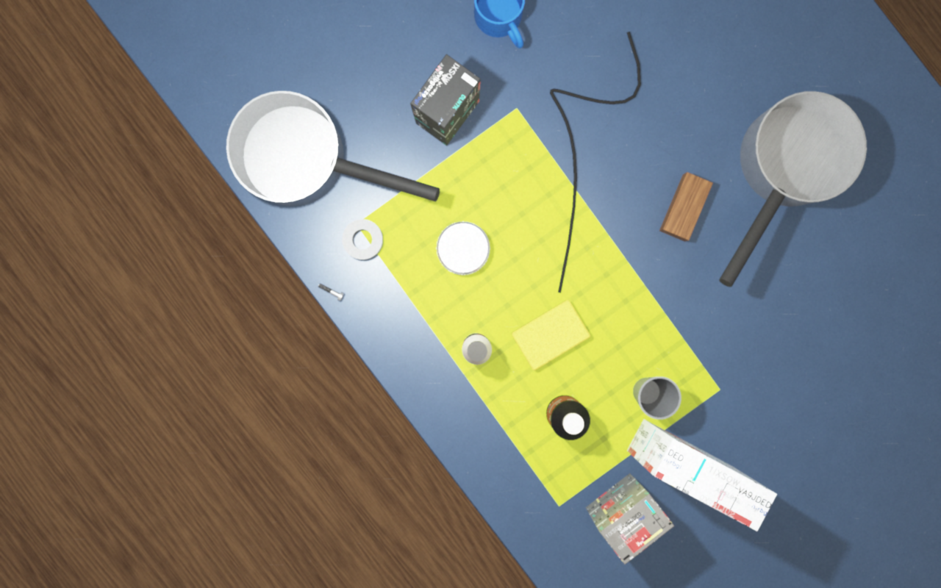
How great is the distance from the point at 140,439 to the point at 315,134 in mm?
1086

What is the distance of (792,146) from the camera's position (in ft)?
5.18

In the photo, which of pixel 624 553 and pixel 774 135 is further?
pixel 774 135

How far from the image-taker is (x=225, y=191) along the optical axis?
7.586 ft

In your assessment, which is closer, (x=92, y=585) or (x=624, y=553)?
(x=624, y=553)

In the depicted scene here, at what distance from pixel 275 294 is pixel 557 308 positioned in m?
0.97

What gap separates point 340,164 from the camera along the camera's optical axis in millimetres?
1485

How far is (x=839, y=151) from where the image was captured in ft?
5.18

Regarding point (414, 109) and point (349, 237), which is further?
point (349, 237)

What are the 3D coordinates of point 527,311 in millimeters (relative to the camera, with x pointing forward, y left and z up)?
(1578, -92, -28)

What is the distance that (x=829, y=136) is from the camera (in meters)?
1.58

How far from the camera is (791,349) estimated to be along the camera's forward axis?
158.1 centimetres

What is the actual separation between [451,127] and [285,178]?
29.4 centimetres

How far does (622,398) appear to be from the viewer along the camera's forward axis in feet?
5.18

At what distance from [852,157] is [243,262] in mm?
1388

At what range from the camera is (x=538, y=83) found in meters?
1.58

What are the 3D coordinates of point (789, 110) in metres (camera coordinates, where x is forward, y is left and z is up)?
(1.580, -0.519, 0.298)
